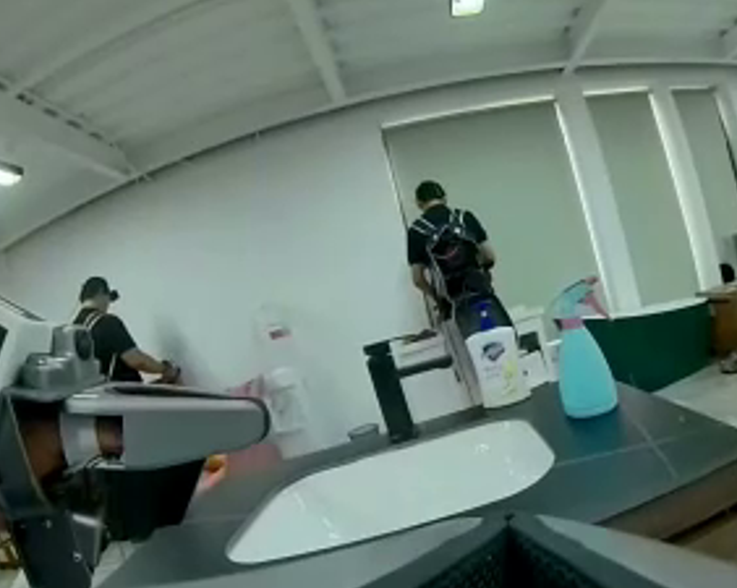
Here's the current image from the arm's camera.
**Question:** What's the distance to the spray bottle at (586,375) from the camera position?
A) 0.48 metres
B) 0.27 metres
**Answer:** A

**Question:** Does the surface at (280,171) lie farther from the camera than the surface at (385,416)?
A) No
B) Yes
**Answer:** B

**Question:** What distance is the surface at (578,113) from the camera at?
A) 4.28 metres
B) 2.95 metres
**Answer:** B

